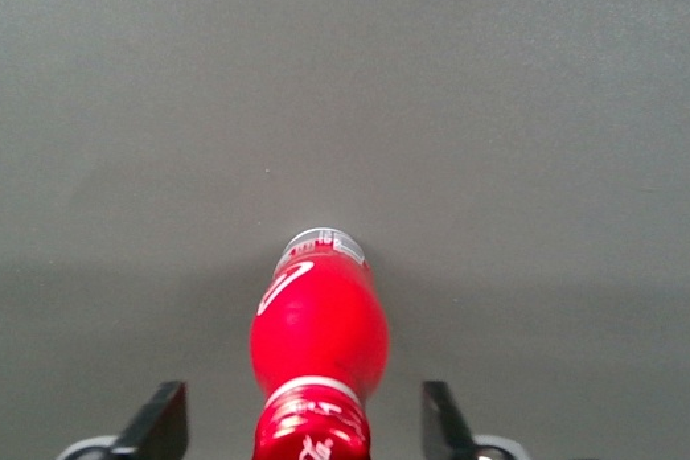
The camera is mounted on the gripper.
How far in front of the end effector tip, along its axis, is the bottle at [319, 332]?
1.2 centimetres

